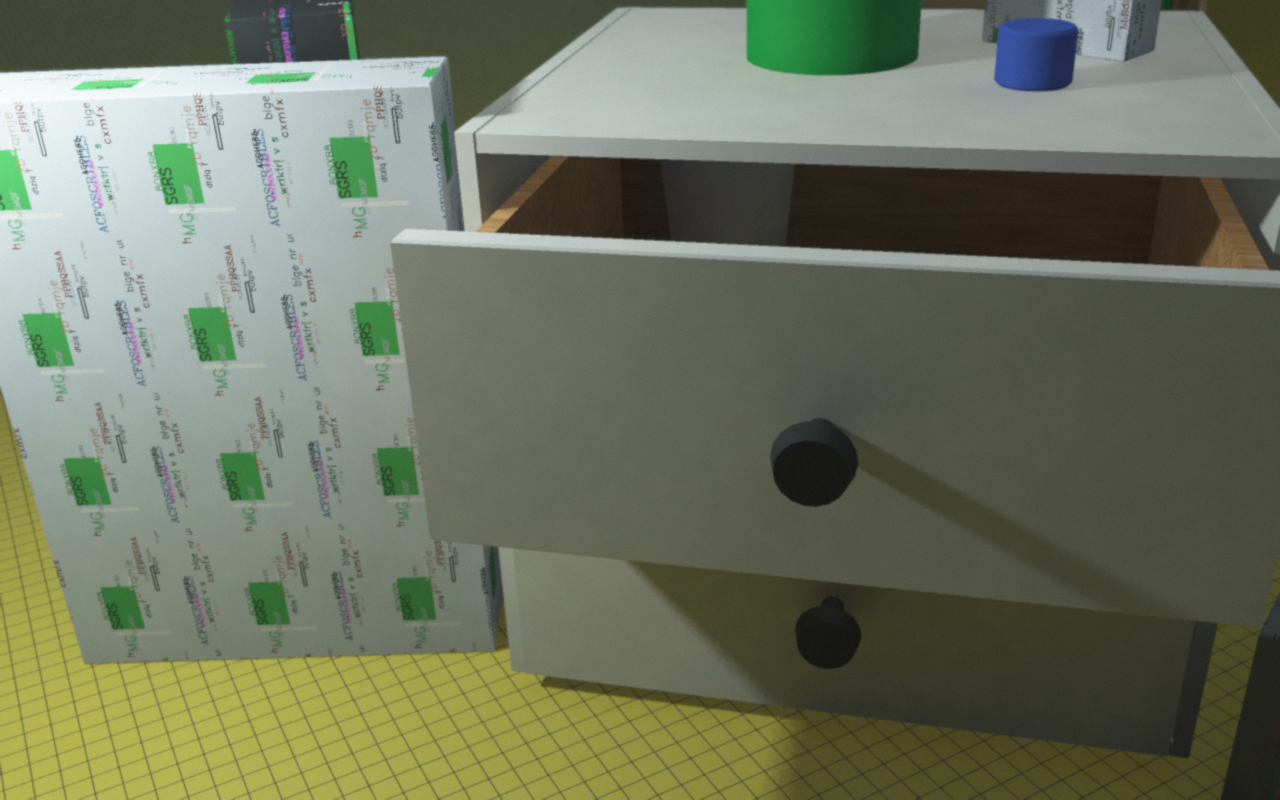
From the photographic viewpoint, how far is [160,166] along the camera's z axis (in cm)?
52.2

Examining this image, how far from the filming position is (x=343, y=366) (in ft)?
1.852

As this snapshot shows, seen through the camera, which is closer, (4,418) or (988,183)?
(988,183)

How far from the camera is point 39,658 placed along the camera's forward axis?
64.8 centimetres

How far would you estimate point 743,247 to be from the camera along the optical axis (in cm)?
40.4

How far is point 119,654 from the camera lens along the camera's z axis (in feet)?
2.095

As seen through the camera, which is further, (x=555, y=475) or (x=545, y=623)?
(x=545, y=623)

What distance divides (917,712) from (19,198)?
445 mm

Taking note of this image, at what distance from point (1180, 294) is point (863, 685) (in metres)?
0.258

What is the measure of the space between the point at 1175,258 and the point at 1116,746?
215 mm

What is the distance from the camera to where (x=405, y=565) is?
61.4 cm

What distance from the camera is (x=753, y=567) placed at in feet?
1.472

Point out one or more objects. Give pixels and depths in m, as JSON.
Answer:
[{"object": "box", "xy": [230, 356], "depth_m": 0.562}]

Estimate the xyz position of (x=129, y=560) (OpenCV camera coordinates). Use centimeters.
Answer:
(-24.7, 7.8, 61.2)

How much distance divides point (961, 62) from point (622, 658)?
315mm

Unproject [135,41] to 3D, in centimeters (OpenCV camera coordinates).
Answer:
(-83.3, -59.2, 208.8)

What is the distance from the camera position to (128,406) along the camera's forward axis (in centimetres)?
57.4

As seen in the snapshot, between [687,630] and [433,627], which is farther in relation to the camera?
[433,627]
